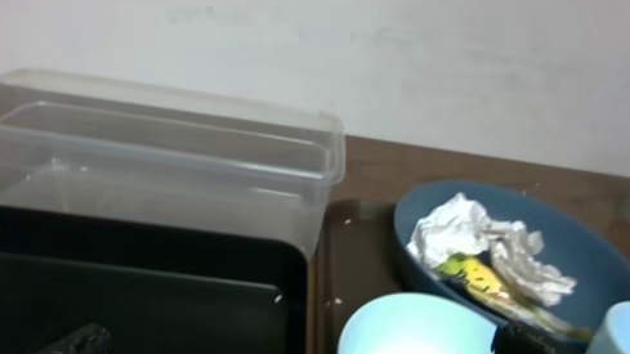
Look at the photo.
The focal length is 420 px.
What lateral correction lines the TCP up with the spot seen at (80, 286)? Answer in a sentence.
Measured sideways from the fingers, the position of the spot seen at (80, 286) is 16.6 centimeters left.

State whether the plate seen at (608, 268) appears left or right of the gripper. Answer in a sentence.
Relative to my fingers, the plate seen at (608, 268) is on my right.

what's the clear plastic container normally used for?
storing things

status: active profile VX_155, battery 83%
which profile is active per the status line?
VX_155

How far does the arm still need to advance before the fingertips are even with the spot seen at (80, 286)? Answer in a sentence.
The spot seen at (80, 286) lies ahead of the gripper tips, along the gripper axis, by 18.0 centimeters.

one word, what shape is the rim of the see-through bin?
rectangular

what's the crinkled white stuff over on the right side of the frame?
crumpled paper or wrapper

